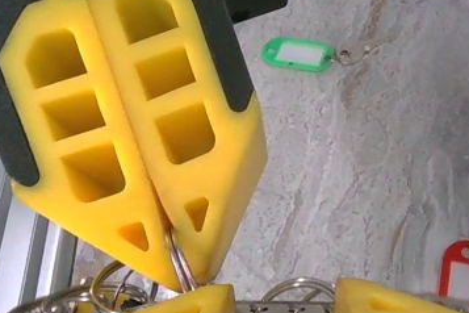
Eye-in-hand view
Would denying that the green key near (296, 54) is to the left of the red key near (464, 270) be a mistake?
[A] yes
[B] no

[A]

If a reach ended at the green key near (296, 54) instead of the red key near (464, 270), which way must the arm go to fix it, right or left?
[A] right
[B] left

[A]

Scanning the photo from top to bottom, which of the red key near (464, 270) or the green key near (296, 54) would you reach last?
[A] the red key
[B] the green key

[A]

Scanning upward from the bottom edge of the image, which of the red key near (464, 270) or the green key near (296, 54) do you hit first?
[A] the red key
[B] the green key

[A]

